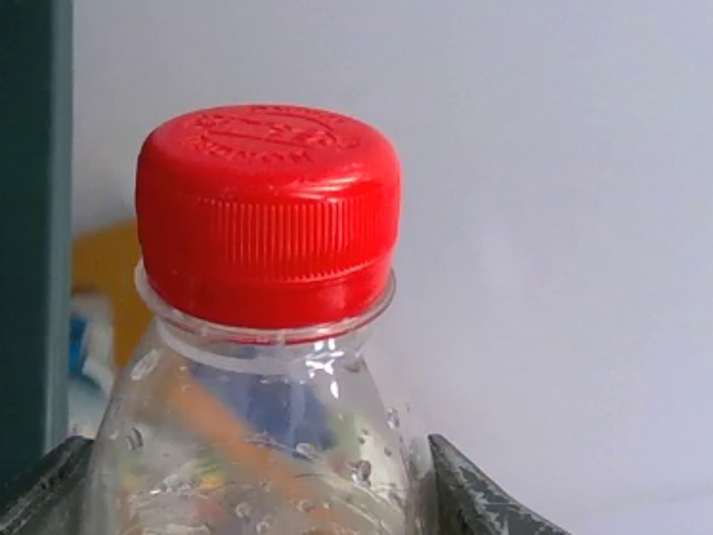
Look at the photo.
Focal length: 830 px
From the lens, the spot at column 43, row 312 is about 0.254 meters away.
Of the spot at column 151, row 432 and the spot at column 0, row 44, the one nearer the lens is the spot at column 151, row 432.
Of the spot at column 616, row 247 and the spot at column 559, row 144, the one farther from the camera is the spot at column 616, row 247.
The segment joining the spot at column 0, row 44 and the spot at column 151, row 432 has a length of 0.232 meters.
In this photo, of the spot at column 41, row 350 and the spot at column 111, row 373, the one closer to the camera is the spot at column 41, row 350.
Measured point to point, the spot at column 559, row 144 and the spot at column 616, row 247 are 0.110 meters apart.
